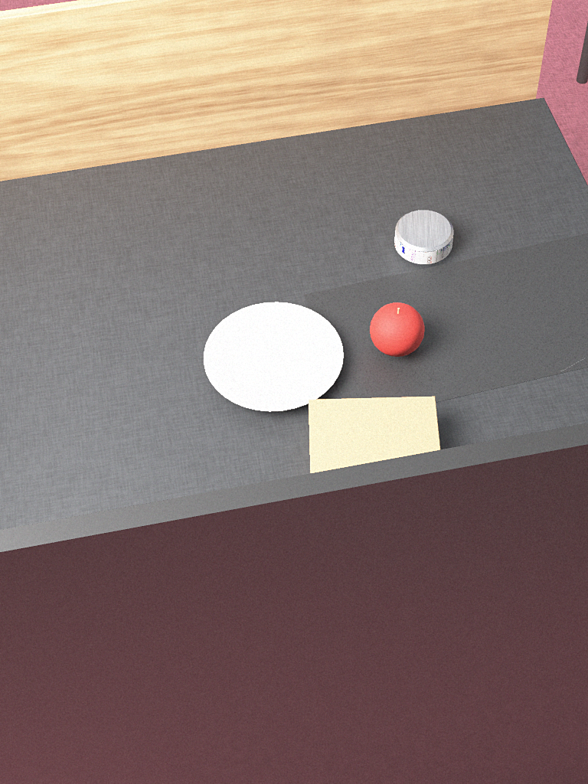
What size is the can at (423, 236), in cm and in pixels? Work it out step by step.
True size ~ 8.3 cm
Endpoints: (395, 234), (452, 239)
Size in pixels = sqrt((452 - 395)**2 + (239 - 234)**2) = 57 px
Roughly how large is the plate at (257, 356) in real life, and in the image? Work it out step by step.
True size ~ 18.9 cm
Endpoints: (204, 356), (342, 356)
Size in pixels = 342 - 204 = 138 px
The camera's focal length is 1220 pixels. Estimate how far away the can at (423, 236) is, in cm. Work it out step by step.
Distance = focal length * true size / size in pixels = 1220 * 8.3 / 57 = 177.6 cm
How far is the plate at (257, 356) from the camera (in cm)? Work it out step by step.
Distance = focal length * true size / size in pixels = 1220 * 18.9 / 138 = 167.1 cm
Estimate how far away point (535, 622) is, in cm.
123.4
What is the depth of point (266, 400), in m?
1.63
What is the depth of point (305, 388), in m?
1.65
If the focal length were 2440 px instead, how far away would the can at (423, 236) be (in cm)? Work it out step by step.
Distance = focal length * true size / size in pixels = 2440 * 8.3 / 57 = 355.3 cm
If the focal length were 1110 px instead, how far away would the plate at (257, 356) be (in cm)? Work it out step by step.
Distance = focal length * true size / size in pixels = 1110 * 18.9 / 138 = 152.0 cm
